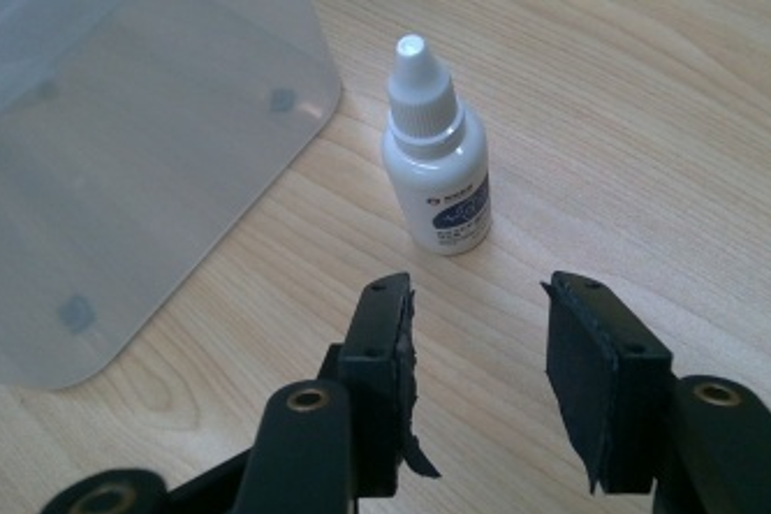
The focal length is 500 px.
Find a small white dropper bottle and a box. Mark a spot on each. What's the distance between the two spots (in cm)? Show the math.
Small white dropper bottle: pixel (436, 149), depth: about 13.2 cm
Box: pixel (100, 174), depth: about 14.0 cm
Gap in the image plane: about 9.5 cm
Depth gap = 14.0 - 13.2 = 0.8 cm
Straight-line distance = sqrt(gap in the image plane^2 + depth gap^2) = sqrt(9.5^2 + 0.8^2) = 9.5 cm
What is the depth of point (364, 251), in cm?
18.9
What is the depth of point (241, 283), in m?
0.190
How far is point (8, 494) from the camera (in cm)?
17.3
